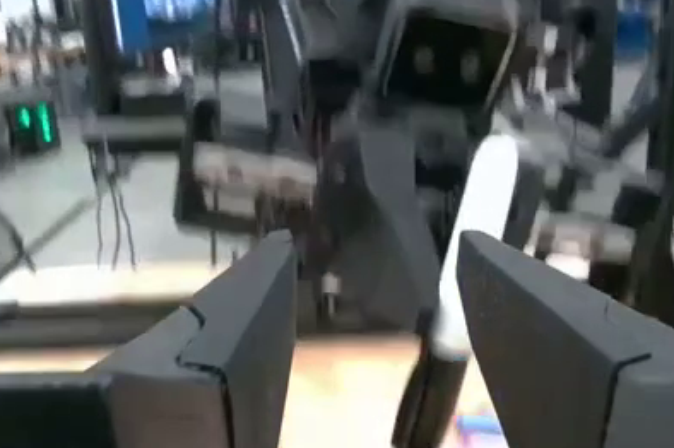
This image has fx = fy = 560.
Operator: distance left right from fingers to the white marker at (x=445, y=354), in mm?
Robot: 20 mm to the right
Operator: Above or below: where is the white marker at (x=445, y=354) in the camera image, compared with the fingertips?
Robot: below
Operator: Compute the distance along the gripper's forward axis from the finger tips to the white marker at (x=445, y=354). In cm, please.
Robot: 1.2 cm
